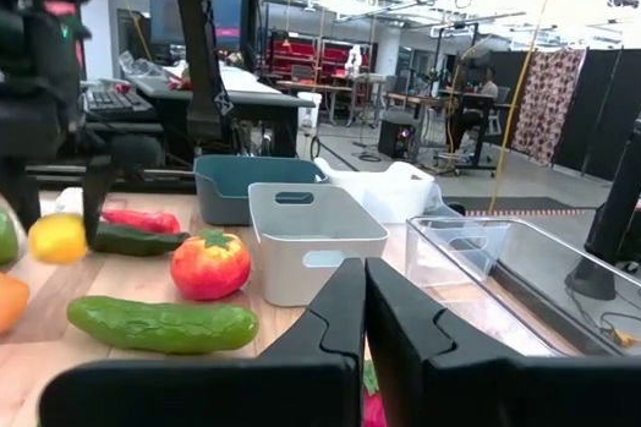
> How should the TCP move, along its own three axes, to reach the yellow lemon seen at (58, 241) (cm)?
24.6 cm to the left, 9.5 cm down, 22.0 cm forward
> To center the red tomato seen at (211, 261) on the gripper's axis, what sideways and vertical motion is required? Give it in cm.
12.2 cm to the left, 13.1 cm down
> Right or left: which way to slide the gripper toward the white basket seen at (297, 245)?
left
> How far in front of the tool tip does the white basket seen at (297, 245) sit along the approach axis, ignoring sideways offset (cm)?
25.5 cm
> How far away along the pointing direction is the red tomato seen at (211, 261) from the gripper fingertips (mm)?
253 mm
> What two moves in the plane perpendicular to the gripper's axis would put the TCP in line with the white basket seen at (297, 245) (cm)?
3.7 cm to the left, 11.5 cm down
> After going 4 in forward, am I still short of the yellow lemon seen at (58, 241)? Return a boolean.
true
